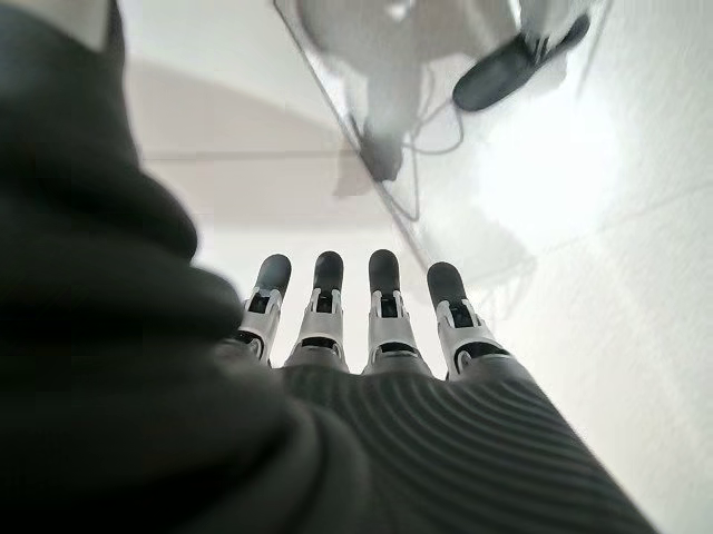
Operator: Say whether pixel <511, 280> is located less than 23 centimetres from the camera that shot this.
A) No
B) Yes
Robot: A) No
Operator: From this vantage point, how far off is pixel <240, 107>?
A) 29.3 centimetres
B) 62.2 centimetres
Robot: A) 29.3 centimetres
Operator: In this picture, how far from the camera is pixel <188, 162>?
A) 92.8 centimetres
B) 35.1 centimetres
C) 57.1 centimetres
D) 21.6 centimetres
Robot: D) 21.6 centimetres
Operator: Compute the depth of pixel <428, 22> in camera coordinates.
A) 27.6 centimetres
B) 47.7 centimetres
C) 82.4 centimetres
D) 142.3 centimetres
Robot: B) 47.7 centimetres
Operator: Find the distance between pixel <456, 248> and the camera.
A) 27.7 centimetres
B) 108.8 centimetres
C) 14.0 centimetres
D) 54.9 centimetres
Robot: D) 54.9 centimetres
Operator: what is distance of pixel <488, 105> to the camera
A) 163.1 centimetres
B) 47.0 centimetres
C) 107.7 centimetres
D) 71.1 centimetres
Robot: B) 47.0 centimetres
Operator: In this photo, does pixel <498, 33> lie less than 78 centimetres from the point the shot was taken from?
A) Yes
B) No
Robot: A) Yes
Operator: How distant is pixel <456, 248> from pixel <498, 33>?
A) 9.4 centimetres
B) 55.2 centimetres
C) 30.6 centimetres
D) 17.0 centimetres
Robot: C) 30.6 centimetres
